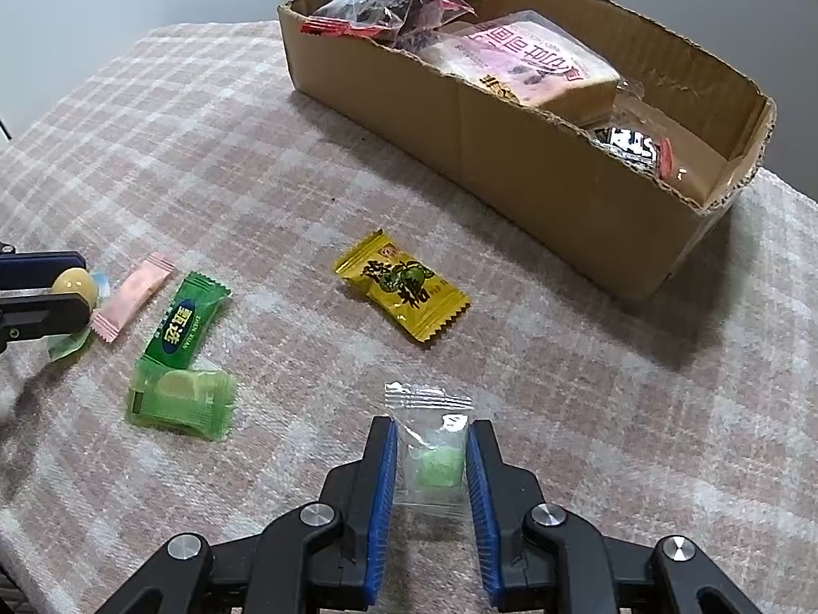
How broad is the yellow packet, in centimetres?

2.4 cm

What's the distance from my viewpoint to the cardboard box, in centimetres?

14.7 cm or so.

whats closer to the camera the yellow packet or the green candy

Going with the green candy.

The length of the yellow packet is what, in centimetres?

4.9 cm, roughly.

